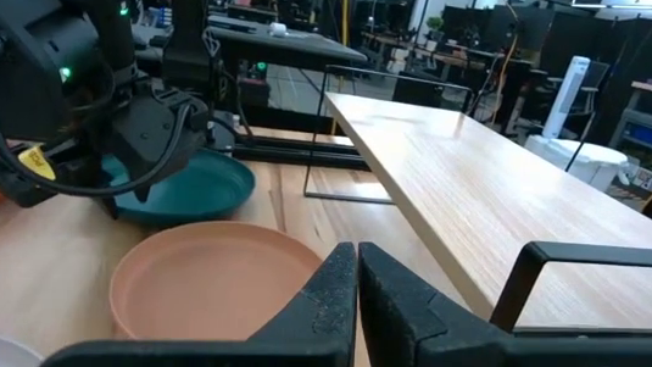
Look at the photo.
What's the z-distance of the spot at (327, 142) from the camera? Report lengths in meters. Approximately 0.764 m
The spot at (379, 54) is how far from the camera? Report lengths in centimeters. Approximately 488.3 cm
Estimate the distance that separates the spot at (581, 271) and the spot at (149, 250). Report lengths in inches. Approximately 12.9 in
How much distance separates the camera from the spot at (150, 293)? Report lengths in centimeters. Approximately 32.6 cm
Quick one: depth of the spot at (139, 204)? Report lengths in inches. Approximately 17.6 in
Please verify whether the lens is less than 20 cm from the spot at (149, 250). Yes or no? No
